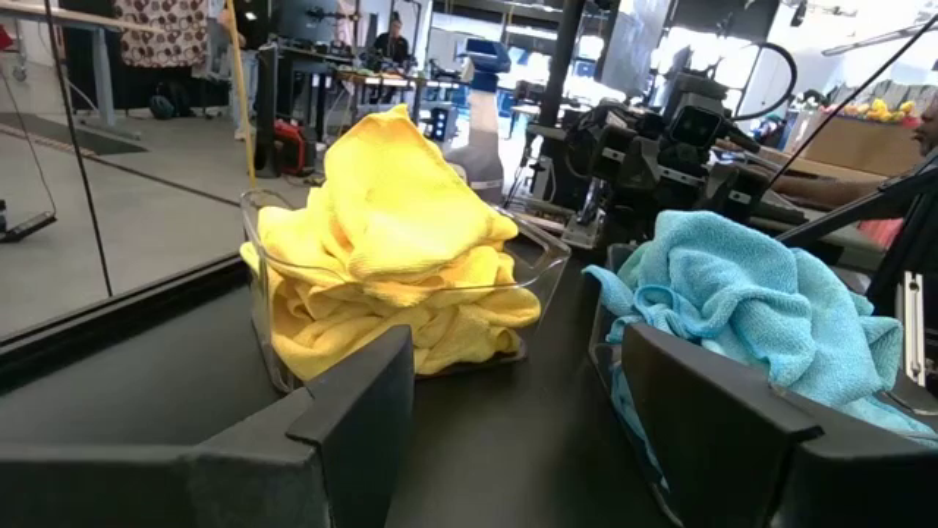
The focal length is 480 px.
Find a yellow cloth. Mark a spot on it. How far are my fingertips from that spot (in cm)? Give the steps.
Where the fingertips would meet: at (517, 352), depth ≈ 11.0 cm
Yellow cloth: at (389, 258), depth ≈ 29.5 cm
Forward = object depth - fingertip depth = 29.5 - 11.0 = 18.5 cm
Right of the fingertips ≈ -6.2 cm
Down from the fingertips ≈ -2.5 cm
Straight-line distance = √(forward² + right² + down²) = √(18.5² + (-6.2)² + (-2.5)²) = 19.7 cm
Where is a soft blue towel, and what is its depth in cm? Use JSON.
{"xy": [735, 292], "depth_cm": 28.5}
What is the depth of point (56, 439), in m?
0.258
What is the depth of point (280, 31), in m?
3.843
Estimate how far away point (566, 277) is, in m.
0.640
